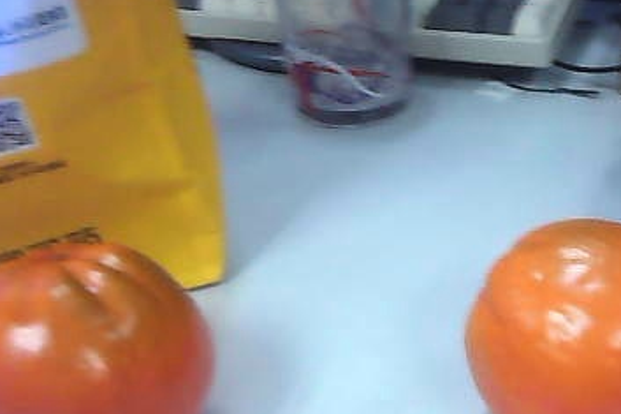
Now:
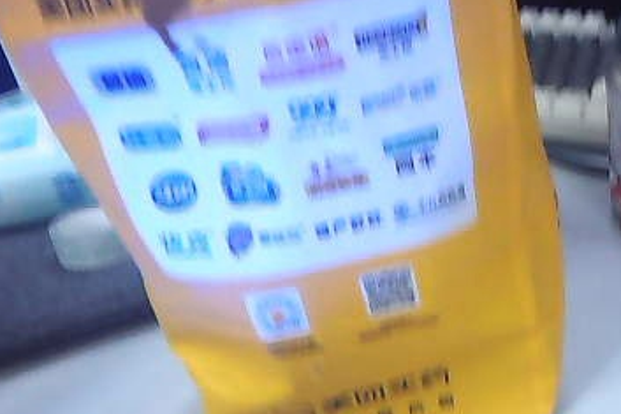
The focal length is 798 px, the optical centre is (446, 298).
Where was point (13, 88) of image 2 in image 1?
out of view
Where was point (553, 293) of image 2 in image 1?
[199, 142]
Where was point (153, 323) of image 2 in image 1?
out of view
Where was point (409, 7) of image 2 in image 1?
out of view
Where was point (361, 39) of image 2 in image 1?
out of view
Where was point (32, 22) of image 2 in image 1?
out of view
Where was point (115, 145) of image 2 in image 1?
out of view
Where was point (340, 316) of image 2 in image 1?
out of view
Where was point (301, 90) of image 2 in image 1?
out of view
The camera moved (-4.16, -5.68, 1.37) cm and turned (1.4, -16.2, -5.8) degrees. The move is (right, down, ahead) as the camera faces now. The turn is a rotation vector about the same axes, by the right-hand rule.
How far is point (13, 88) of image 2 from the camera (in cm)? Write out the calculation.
In image 1: out of view, so can't triangulate
Depth ≈ 73.7 cm
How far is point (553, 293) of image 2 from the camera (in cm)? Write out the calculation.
In image 1: (199, 142)
Lens distortion: small
With the camera's turn undone = (199, 142) rotated by (-1.4, 16.2, 5.8) degrees = (447, 156)
Disparity in y = 156 - 293 = -137 px
Pixels from centre = 156 - 298 = -142 px
Depth = (focal length × move down - pixels from centre × move ahead) / disparity = (798 × (-5.68) - (-142) × 1.37) / (-137) = (-4532.64 - (-194.54)) / (-137) = -4338.1 / (-137) = 31.7 cm
